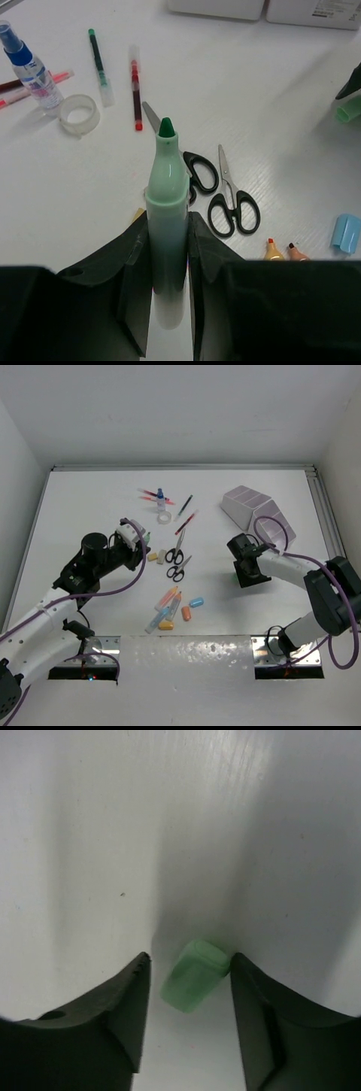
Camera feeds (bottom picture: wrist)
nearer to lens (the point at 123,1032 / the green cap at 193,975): the point at 123,1032
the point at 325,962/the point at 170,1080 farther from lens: the point at 170,1080
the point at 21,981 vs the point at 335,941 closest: the point at 335,941
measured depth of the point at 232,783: 11 centimetres
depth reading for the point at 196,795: 12 centimetres
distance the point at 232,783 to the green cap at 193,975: 9 centimetres
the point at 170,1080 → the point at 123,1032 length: 16 centimetres
